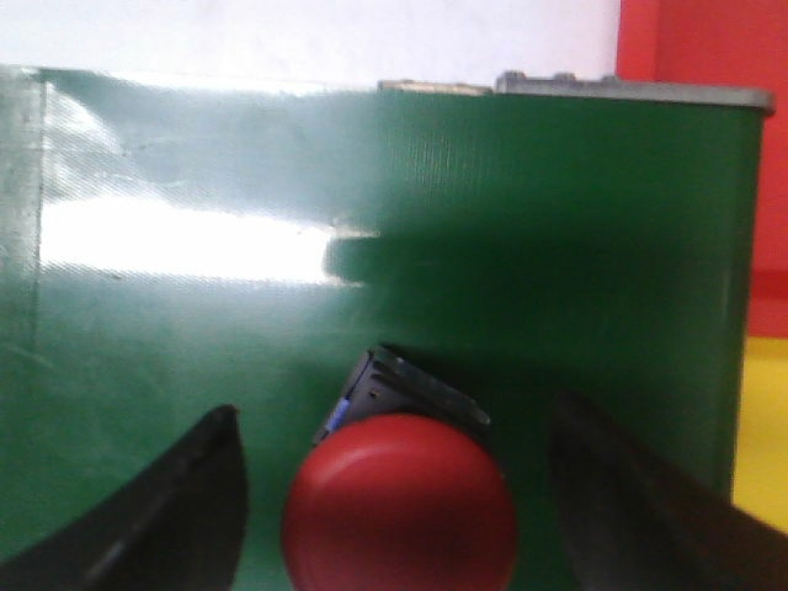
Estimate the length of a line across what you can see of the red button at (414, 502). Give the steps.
True size: about 3.9 cm
Endpoints: (287, 502), (511, 502)
Size in the image = 511 - 287 = 224 px
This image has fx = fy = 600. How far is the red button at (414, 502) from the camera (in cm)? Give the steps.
Distance = focal length * true size / size in the image = 600 * 3.9 / 224 = 10.4 cm
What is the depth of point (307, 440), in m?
0.172
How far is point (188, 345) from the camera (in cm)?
17.2
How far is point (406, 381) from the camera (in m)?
0.148
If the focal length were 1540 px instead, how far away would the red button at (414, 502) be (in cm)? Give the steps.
Distance = focal length * true size / size in the image = 1540 * 3.9 / 224 = 26.8 cm
